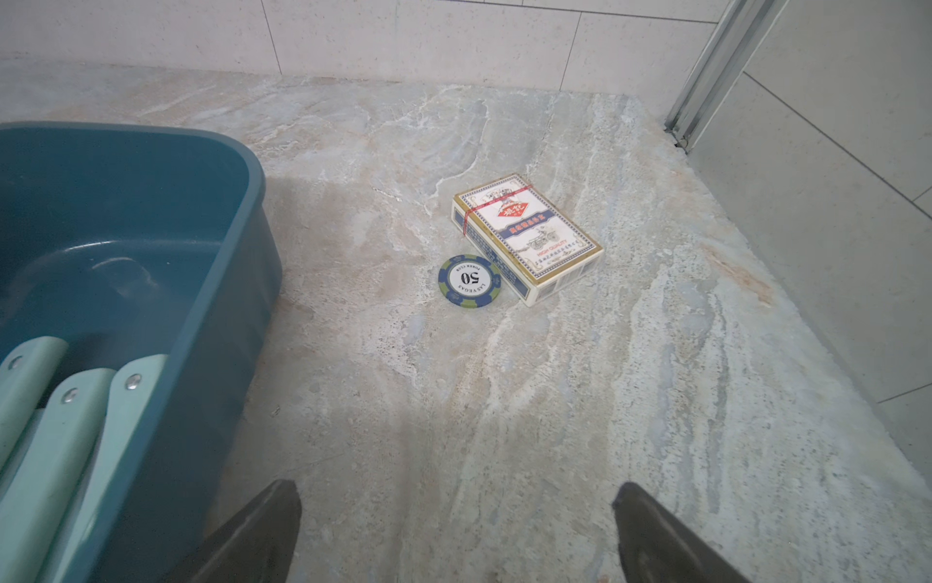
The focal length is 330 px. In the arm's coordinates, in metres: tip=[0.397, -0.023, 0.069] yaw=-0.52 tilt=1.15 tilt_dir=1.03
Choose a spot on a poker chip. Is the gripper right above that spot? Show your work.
Poker chip: pixel (467, 278)
Where the gripper would land: (447, 523)
Error right in the picture: about 0.009 m
Error up in the picture: about 0.123 m
Picture right, in the arm's axes = (cos(yaw), sin(yaw)) = (cos(-0.52), sin(-0.52)) = (0.868, -0.497)
Picture up, in the arm's axes = (-sin(yaw), cos(yaw)) = (0.497, 0.868)
Move = error right * picture right + error up * picture up = 0.009 * (0.868, -0.497) + 0.123 * (0.497, 0.868) = (0.069, 0.102) m
New position = tip + move = (0.397, -0.023) + (0.069, 0.102) = (0.466, 0.079) m
Length of the move = sqrt(0.069^2 + 0.102^2) = 0.123 m
Lined up (within 0.02 m)? 0.123 >= 0.02, so no
